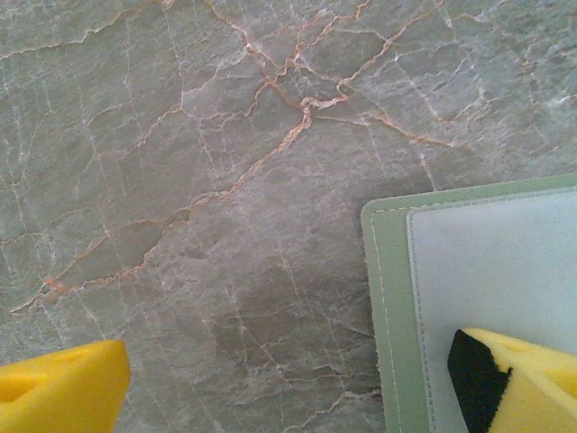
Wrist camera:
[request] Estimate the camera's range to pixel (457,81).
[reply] Depth: 9.9cm.
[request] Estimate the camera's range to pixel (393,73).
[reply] Depth: 10.4cm.
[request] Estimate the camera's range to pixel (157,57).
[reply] Depth: 12.9cm.
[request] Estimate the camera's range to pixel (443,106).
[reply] Depth: 10.0cm.
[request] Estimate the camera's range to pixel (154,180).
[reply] Depth: 12.9cm.
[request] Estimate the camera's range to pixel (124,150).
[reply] Depth: 13.3cm.
